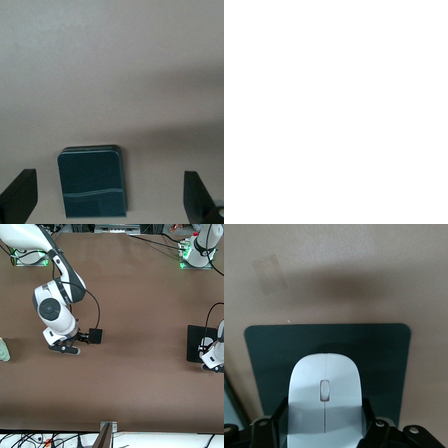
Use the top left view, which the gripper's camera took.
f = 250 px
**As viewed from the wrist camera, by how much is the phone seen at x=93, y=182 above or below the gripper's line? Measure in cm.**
down by 6.3 cm

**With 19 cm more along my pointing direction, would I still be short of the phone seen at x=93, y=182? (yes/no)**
no

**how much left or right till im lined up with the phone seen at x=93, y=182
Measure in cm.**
left by 2.8 cm

